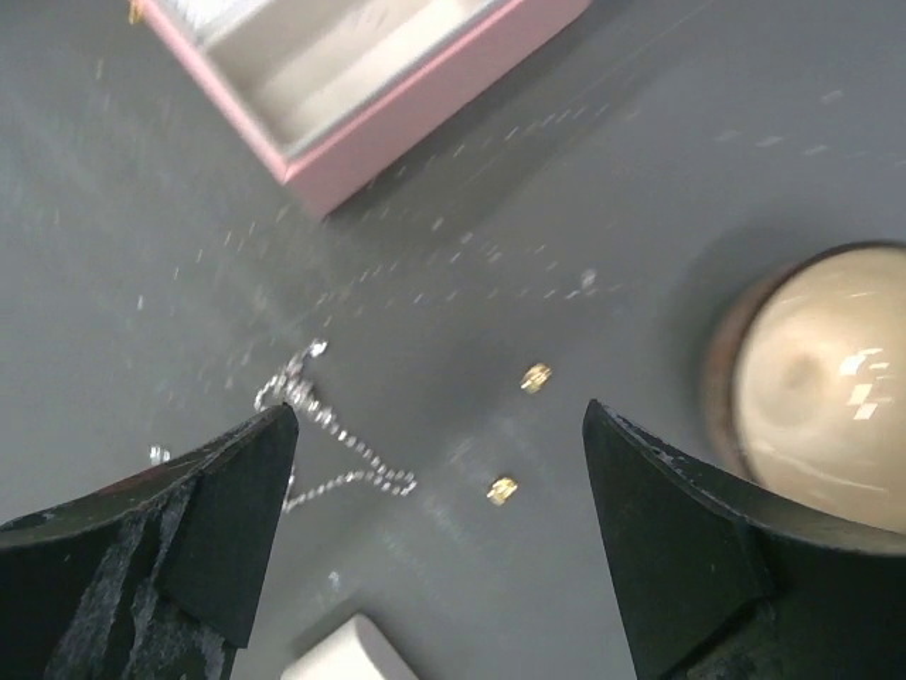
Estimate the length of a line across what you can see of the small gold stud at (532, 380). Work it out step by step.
Actual size ≈ 1.7 cm
Opposite edges: (523, 390), (547, 366)
Apparent size = √((547 − 523)² + (390 − 366)²) = 34 px
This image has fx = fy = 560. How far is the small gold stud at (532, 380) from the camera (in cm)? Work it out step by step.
Distance from the camera = focal length × actual size ÷ apparent size = 560 × 1.7 ÷ 34 = 28.0 cm
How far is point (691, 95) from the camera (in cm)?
28.6
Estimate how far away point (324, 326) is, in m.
0.275
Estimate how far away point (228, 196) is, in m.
0.269
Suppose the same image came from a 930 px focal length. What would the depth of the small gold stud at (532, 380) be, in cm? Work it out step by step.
Distance from the camera = focal length × actual size ÷ apparent size = 930 × 1.7 ÷ 34 = 46.5 cm
